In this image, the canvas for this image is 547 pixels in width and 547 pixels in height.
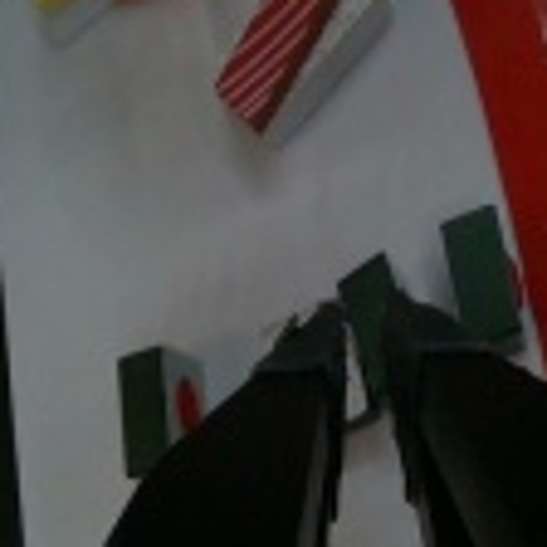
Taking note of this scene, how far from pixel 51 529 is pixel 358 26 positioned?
0.218 metres

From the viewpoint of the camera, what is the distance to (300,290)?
13.05 inches

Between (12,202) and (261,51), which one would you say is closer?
(261,51)

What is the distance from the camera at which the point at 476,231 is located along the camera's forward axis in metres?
0.275

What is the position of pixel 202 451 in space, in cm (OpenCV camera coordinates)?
(-0.8, 1.6, 9.3)

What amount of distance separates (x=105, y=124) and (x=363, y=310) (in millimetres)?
167

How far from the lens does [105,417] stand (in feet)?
1.172

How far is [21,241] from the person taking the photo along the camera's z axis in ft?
1.286

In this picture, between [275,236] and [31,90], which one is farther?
[31,90]

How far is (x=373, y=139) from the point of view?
0.330m

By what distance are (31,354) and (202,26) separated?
14.4 centimetres

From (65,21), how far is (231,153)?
4.17 inches

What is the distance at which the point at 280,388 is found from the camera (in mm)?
108

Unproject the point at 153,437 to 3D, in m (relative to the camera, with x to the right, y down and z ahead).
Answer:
(-0.046, 0.048, 0.306)

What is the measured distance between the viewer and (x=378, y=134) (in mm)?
330

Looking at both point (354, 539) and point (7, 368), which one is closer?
point (354, 539)

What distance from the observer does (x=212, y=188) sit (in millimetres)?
356

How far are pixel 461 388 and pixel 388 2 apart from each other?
258mm

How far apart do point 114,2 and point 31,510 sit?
0.190 m

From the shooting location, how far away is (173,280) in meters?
0.355

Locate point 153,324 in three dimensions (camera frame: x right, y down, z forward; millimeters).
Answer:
(-54, 17, 356)
